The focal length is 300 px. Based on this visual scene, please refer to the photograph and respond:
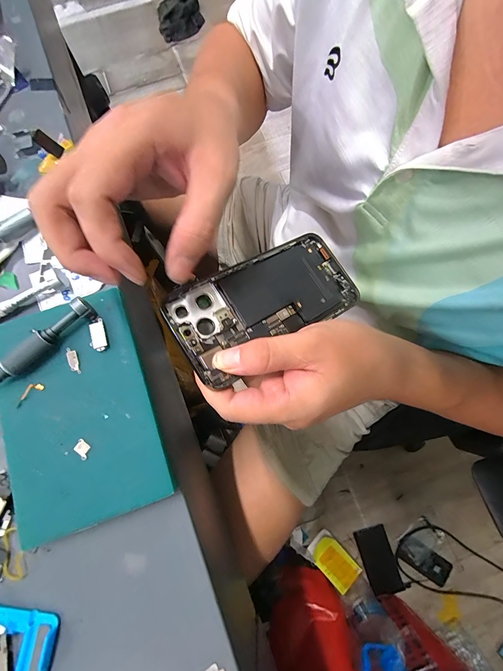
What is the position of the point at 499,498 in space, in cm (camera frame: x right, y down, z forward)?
(25.8, 17.0, 31.6)

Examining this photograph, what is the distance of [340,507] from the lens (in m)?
0.884

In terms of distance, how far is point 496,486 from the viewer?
1.049 ft

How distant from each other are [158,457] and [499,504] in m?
0.349

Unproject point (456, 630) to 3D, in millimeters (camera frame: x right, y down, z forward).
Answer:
(525, 755, 777)

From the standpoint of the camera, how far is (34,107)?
0.315 meters

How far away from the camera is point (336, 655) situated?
0.625 metres

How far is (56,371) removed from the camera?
0.763ft

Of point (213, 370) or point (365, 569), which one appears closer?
point (213, 370)

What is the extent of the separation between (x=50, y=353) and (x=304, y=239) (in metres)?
0.229

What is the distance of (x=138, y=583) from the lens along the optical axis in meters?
0.212

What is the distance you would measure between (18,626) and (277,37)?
51.7 centimetres

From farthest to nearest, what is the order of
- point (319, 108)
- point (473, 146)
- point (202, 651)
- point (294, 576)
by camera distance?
point (294, 576)
point (319, 108)
point (202, 651)
point (473, 146)

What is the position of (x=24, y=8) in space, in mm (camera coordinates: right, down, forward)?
(-260, -375, 348)

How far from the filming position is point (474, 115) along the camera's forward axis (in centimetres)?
17.3

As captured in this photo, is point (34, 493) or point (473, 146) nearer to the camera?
point (473, 146)

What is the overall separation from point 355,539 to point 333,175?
94.0 centimetres

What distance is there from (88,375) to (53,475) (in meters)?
0.072

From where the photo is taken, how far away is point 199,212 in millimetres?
180

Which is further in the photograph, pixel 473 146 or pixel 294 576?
pixel 294 576

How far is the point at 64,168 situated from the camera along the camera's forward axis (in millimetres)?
163

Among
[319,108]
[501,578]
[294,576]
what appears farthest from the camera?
[501,578]

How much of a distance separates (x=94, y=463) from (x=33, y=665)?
127 millimetres
